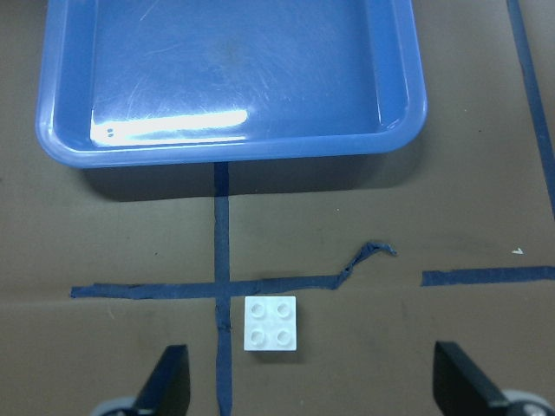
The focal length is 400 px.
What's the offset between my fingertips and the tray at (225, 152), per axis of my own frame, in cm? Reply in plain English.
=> Go 4.6 centimeters left, 8.2 centimeters up and 10.8 centimeters forward.
